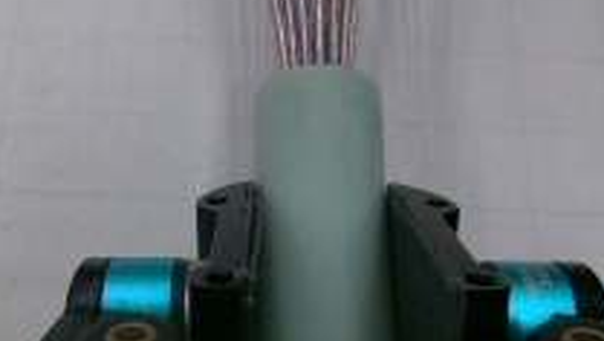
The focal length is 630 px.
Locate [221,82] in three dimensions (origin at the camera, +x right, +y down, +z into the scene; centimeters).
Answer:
(-1.9, -2.0, 14.6)

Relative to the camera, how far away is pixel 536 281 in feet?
0.254

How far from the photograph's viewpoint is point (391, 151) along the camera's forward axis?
5.69 inches

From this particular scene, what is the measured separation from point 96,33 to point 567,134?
0.113m

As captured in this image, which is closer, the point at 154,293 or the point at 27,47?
the point at 154,293

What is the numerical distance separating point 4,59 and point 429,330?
115mm

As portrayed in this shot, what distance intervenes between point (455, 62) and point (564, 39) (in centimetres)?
2.9

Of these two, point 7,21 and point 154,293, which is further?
point 7,21

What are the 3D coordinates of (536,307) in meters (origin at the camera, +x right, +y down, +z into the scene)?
(0.027, 0.016, 0.075)

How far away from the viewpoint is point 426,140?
147 mm

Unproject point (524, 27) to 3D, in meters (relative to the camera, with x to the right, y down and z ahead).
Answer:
(0.054, -0.035, 0.161)

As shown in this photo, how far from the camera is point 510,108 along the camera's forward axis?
0.499 ft

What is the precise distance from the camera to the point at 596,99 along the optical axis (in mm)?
156

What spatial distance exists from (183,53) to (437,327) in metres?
0.097

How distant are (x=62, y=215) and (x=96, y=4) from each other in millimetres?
53

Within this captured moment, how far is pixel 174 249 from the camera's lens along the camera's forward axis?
0.430 feet

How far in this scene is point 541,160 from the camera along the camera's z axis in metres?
0.148

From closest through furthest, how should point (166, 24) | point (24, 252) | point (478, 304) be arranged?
1. point (478, 304)
2. point (24, 252)
3. point (166, 24)

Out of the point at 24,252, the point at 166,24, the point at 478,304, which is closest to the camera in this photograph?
the point at 478,304

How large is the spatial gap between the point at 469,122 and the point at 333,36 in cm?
5.2

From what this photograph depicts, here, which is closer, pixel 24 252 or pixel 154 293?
pixel 154 293

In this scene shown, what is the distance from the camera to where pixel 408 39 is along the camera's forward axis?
0.156 m

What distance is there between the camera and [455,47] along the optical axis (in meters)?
0.156
